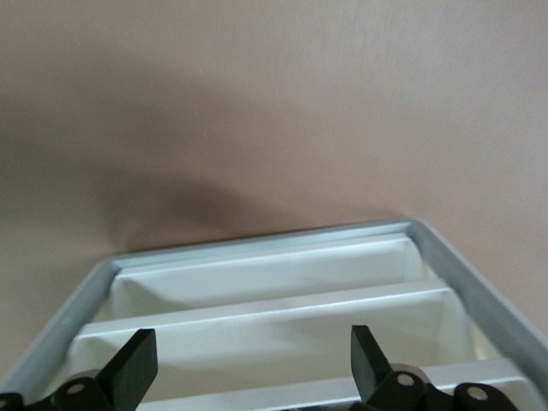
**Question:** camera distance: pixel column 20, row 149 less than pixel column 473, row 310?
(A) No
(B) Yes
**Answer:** (A) No

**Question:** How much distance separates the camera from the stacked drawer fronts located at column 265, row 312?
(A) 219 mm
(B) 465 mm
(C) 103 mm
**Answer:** (A) 219 mm

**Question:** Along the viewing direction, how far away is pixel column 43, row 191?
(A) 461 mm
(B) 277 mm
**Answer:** (B) 277 mm

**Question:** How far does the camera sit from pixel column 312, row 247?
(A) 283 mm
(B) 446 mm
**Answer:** (A) 283 mm

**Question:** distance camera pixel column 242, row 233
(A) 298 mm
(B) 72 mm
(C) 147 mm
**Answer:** (A) 298 mm

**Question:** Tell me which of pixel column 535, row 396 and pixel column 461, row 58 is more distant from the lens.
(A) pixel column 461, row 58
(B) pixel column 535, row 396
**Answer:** (A) pixel column 461, row 58

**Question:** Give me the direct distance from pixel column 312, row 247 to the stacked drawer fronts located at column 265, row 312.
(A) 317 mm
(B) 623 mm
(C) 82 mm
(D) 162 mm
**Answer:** (C) 82 mm

